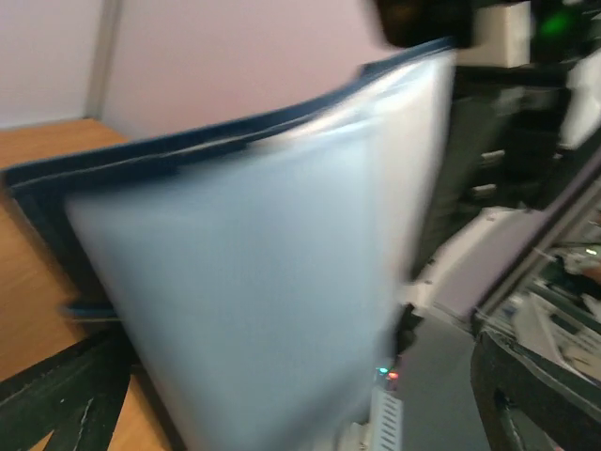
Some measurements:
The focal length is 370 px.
camera to pixel 142,179 distance pls
No need to be exact. Answer in a sentence.
=> From where the picture was taken, pixel 142,179 is about 6 centimeters away.
Determine whether pixel 21,342 is positioned farther from the camera than pixel 63,56.
=> nope
Tell me the distance from the camera to pixel 181,85. No need to be exact. Answer in a sentence.
=> Looking through the camera, pixel 181,85 is about 80 centimeters away.
At what distance from the camera does pixel 307,33 appear? No need to be exact. Answer in a sentence.
=> The depth at pixel 307,33 is 69 centimeters.
What is the depth value of pixel 562,348? No need to be exact. Answer in a sentence.
=> The estimated depth of pixel 562,348 from the camera is 85 centimeters.
